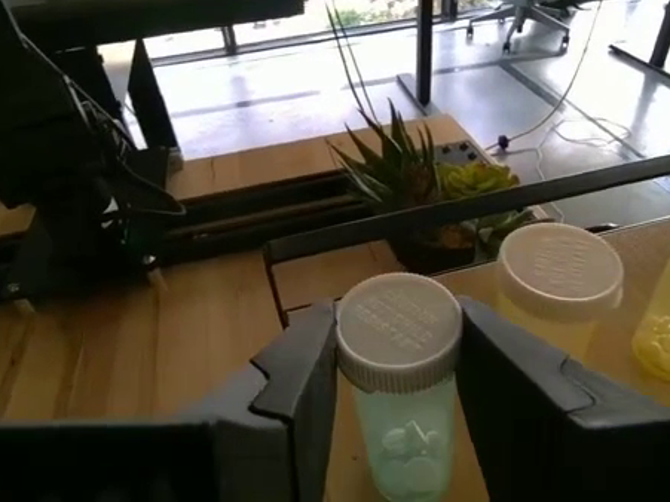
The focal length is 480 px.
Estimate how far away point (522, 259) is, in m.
0.11
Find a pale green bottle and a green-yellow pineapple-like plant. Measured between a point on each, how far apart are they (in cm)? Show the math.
Pale green bottle: pixel (400, 412), depth ≈ 9.2 cm
Green-yellow pineapple-like plant: pixel (419, 175), depth ≈ 33.5 cm
Difference in the image plane ≈ 8.4 cm
Depth difference = 33.5 − 9.2 = 24.3 cm
Distance = √(difference in the image plane² + depth difference²) = √(8.4² + 24.3²) = 25.7 cm
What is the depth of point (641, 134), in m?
2.17
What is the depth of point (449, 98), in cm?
254.8
